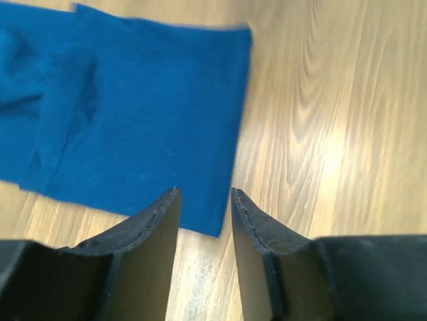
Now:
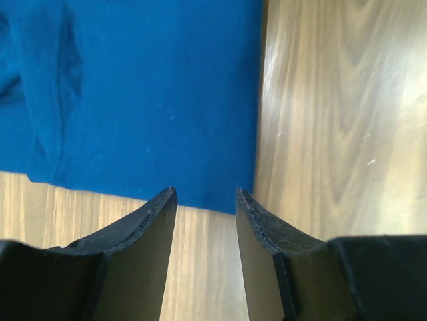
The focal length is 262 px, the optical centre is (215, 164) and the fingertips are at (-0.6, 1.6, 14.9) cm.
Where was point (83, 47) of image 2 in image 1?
[103, 86]
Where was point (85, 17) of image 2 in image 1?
[111, 64]
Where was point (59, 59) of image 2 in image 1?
[81, 92]
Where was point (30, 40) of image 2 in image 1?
[59, 71]
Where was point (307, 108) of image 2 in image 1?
[267, 163]
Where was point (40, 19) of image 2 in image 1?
[71, 59]
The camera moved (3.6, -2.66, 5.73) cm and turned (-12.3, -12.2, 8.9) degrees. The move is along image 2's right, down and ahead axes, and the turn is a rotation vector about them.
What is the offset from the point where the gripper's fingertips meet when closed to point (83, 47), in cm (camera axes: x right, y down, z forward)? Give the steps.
In image 1: (103, 86)
Lens distortion: small
With the camera's turn undone = (103, 86) rotated by (12.3, 12.2, -8.9) degrees = (143, 43)
Parallax in x = 143 - 83 = 60 px
Pixels from centre = 143 - 215 = -72 px
Depth = (focal length * move right - pixels from centre * move ahead) / parallax = (262 * 3.6 - (-72) * 5.73) / 60 = (943.2 - (-412.56)) / 60 = 1355.76 / 60 = 22.6 cm
Right of the camera ≈ -11.5 cm
Down from the camera ≈ -10.3 cm
From the fingertips = (right, down, depth) - fingertips = (-11.5, -10.3, 22.6) - (-0.6, 1.6, 14.9) = (-10.9, -11.9, 7.7) cm
Would the fingertips close on that exact spot? no
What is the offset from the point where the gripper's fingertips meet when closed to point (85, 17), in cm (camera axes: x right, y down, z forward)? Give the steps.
In image 1: (111, 64)
Lens distortion: small
With the camera's turn undone = (111, 64) rotated by (12.3, 12.2, -8.9) degrees = (145, 17)
Parallax in x = 145 - 85 = 60 px
Pixels from centre = 145 - 215 = -70 px
Depth = (focal length * move right - pixels from centre * move ahead) / parallax = (262 * 3.6 - (-70) * 5.73) / 60 = (943.2 - (-401.1)) / 60 = 1344.3 / 60 = 22.4 cm
Right of the camera ≈ -11.4 cm
Down from the camera ≈ -12.7 cm
From the fingertips = (right, down, depth) - fingertips = (-11.4, -12.7, 22.4) - (-0.6, 1.6, 14.9) = (-10.8, -14.3, 7.5) cm
Would the fingertips close on that exact spot? no
